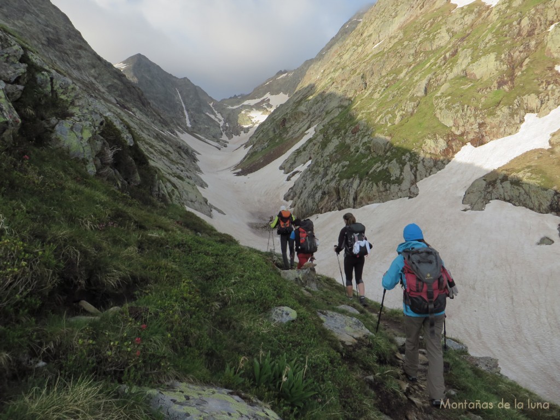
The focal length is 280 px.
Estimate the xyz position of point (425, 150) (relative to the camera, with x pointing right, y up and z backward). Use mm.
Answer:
(20260, 8280, -38469)

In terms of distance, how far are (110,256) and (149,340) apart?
2.37m

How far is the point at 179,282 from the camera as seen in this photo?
234 inches

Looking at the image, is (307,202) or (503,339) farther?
(307,202)

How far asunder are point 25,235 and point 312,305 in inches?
277

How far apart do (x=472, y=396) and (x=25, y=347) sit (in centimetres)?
884

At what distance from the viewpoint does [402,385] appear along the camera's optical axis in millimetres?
6113

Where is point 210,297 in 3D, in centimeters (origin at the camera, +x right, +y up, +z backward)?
(-159, -199, -630)

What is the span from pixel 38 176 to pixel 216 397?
6.63 m

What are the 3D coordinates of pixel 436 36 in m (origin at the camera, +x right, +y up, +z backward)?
(33.23, 36.83, -58.47)

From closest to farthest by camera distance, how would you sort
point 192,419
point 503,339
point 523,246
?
point 192,419
point 503,339
point 523,246

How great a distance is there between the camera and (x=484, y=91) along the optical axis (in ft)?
127

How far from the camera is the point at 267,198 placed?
62094mm

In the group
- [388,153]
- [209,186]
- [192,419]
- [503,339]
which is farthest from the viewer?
[209,186]

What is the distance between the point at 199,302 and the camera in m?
5.61

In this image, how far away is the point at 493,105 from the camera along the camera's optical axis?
119 ft

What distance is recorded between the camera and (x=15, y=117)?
7.66 meters

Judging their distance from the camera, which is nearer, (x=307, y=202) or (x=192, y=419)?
(x=192, y=419)

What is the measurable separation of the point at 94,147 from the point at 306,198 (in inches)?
1619

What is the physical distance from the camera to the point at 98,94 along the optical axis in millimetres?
76125

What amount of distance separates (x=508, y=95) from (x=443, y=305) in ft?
142

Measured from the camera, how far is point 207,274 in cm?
723

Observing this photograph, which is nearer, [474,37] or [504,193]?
[504,193]
